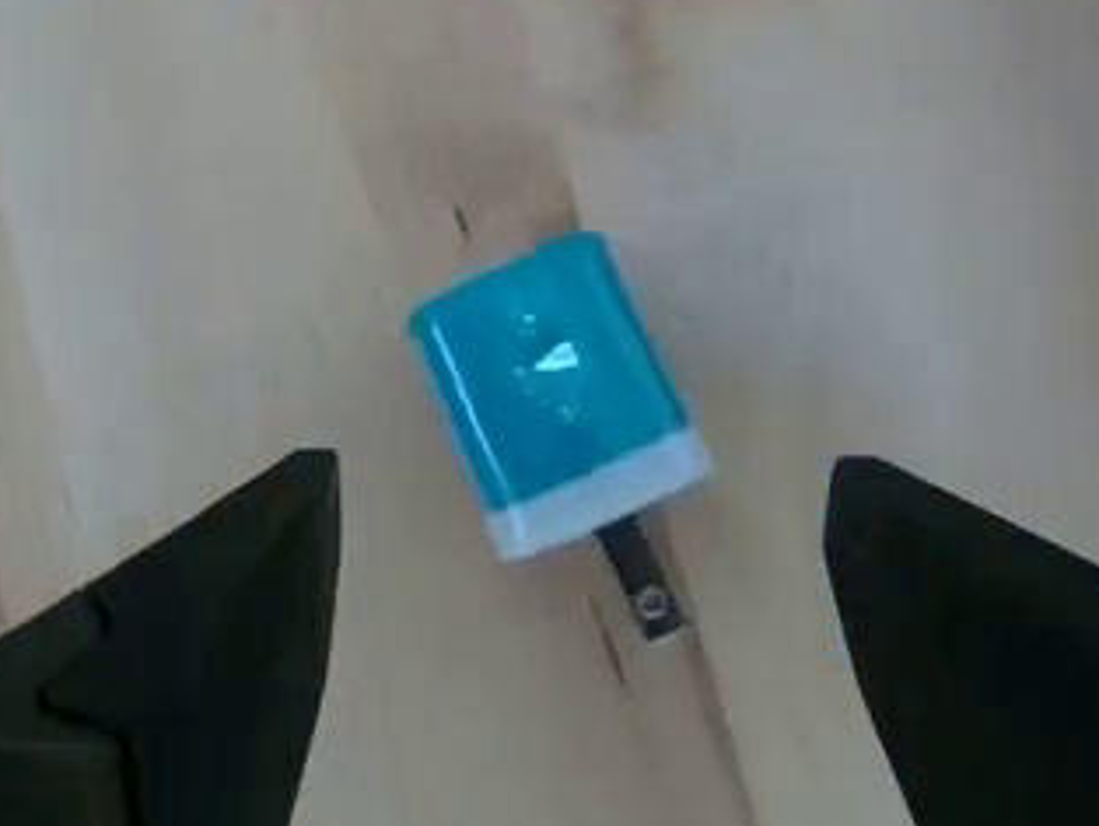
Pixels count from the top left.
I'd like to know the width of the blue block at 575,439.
2.5 centimetres
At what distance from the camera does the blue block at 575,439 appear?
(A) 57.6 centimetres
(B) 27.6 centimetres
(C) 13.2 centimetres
(C) 13.2 centimetres
